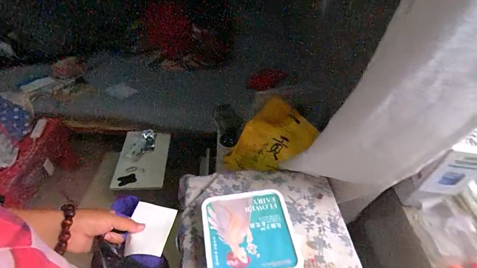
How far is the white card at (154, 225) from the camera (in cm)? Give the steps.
Endpoints: (140, 201), (127, 255)
Physical size ≈ 10.3 cm
Size in the image = √((140 - 127)² + (255 - 201)²) = 56 px
Focal length ≈ 280 px
Depth = focal length · physical size / size in the image = 280 · 10.3 / 56 = 51.5 cm
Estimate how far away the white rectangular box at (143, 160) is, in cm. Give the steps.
Endpoints: (109, 188), (170, 134)
Physical size ≈ 39.9 cm
Size in the image = √((170 - 109)² + (188 - 134)²) = 81 px
Depth = focal length · physical size / size in the image = 280 · 39.9 / 81 = 137.9 cm
